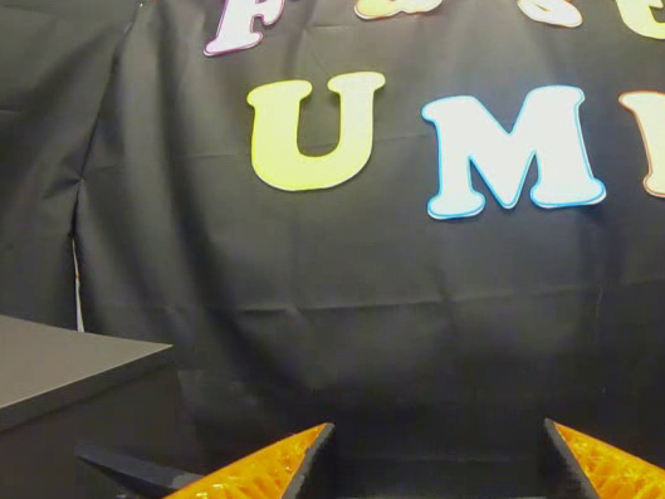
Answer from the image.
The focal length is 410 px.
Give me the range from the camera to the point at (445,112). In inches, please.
It's about 31.2in away.

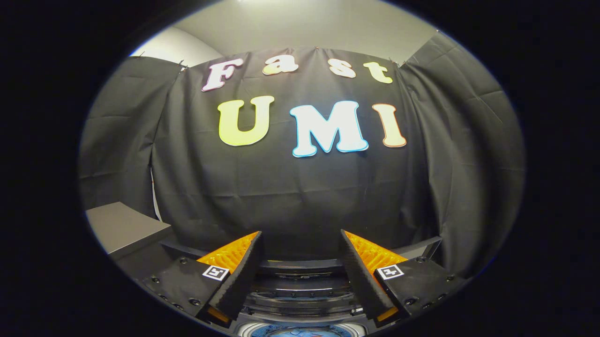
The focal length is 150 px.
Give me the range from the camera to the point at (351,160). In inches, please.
It's about 26.4in away.

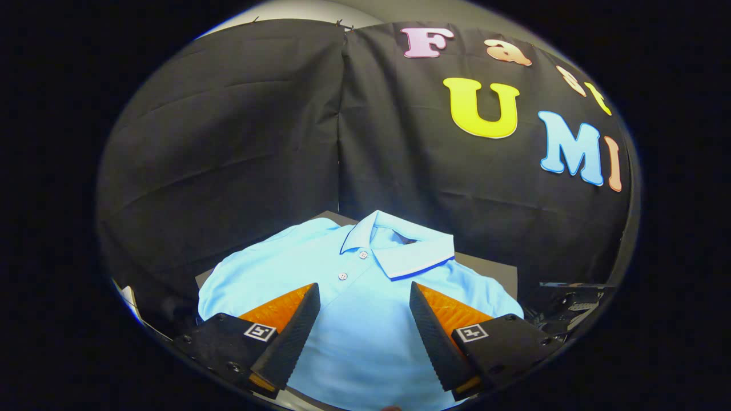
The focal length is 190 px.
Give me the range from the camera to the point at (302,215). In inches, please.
It's about 33.4in away.

